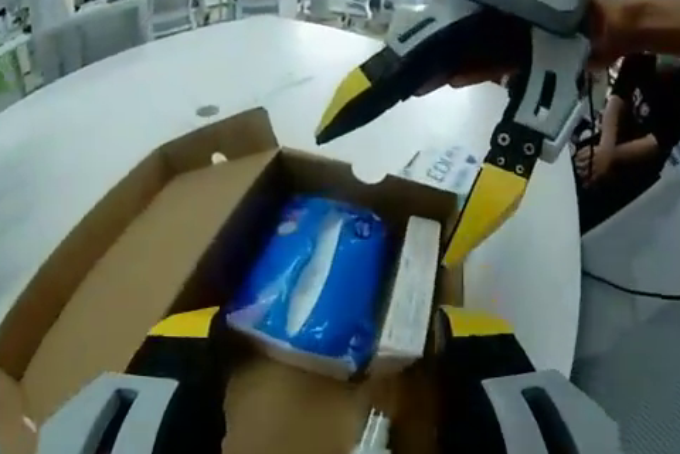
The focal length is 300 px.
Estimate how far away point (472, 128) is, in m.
0.51
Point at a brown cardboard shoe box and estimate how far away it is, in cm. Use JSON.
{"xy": [116, 266], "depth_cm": 20.3}
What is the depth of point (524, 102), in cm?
10.6
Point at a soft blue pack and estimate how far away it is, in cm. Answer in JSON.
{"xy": [308, 294], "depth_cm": 18.2}
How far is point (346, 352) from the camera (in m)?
0.17
